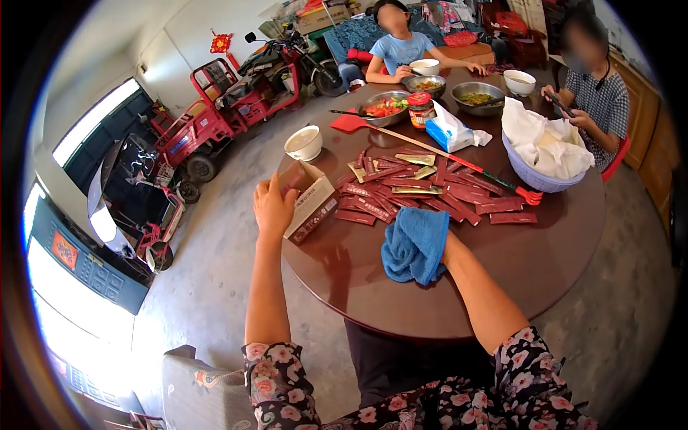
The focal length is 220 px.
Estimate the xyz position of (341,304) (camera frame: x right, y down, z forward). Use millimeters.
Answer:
(-31, 234, 561)

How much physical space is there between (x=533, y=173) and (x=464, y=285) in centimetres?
27.2

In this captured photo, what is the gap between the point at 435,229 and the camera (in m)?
0.348

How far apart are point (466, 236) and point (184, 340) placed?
8.596 feet

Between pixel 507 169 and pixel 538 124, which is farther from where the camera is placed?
pixel 507 169

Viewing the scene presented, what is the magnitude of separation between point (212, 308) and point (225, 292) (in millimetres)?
244

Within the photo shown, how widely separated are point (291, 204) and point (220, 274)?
1.629 m

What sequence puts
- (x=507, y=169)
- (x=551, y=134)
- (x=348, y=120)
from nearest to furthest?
(x=551, y=134)
(x=507, y=169)
(x=348, y=120)

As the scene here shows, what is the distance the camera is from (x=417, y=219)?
368 millimetres

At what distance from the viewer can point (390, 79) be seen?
0.874 metres

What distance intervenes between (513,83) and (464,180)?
0.549 meters

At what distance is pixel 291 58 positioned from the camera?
7.003 ft

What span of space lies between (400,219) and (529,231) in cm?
30.3

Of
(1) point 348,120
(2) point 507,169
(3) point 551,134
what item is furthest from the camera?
(1) point 348,120

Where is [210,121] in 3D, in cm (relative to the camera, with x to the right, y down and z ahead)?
(-182.0, -122.8, 216.4)

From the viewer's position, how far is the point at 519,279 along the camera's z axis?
0.342 metres

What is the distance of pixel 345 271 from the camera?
618 mm

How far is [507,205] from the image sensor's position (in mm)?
381

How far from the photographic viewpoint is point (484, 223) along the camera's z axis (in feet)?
1.317

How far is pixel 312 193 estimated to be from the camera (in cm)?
50.0

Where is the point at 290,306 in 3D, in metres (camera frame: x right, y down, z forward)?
(-0.362, 0.516, 1.168)
